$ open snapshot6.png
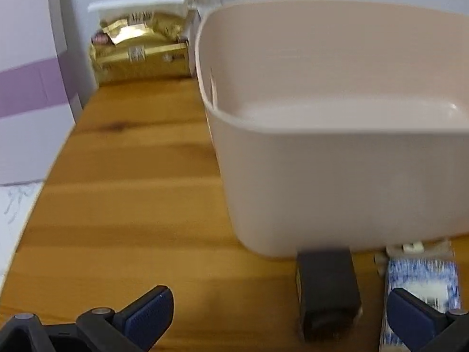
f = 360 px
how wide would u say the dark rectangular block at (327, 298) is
3.4 centimeters
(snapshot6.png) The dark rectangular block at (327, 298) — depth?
18.9 centimeters
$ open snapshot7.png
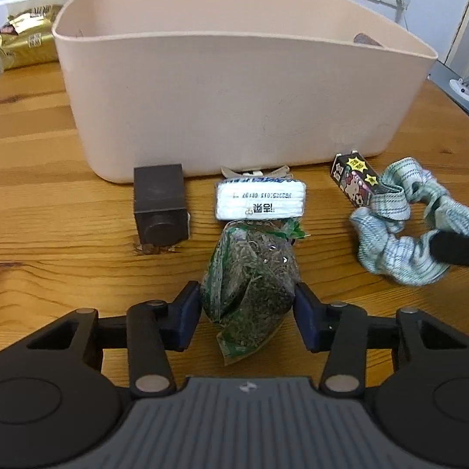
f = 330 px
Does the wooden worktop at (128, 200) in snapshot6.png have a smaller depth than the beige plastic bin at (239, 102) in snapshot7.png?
no
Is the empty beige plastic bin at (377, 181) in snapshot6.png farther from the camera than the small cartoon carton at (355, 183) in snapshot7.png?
no
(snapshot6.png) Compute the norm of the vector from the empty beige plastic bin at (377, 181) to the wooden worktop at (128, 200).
20.2 centimeters
